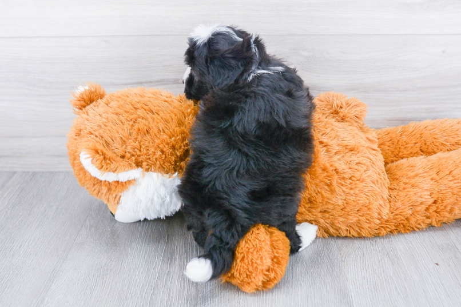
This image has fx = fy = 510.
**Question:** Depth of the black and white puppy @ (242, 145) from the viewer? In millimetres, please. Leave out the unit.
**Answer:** 628

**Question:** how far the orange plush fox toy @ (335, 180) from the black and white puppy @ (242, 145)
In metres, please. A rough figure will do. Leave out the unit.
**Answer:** 0.15

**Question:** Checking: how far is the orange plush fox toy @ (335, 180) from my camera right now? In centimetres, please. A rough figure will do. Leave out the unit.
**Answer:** 70

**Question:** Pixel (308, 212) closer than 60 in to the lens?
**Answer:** Yes.

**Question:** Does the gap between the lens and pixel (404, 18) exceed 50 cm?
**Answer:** Yes.

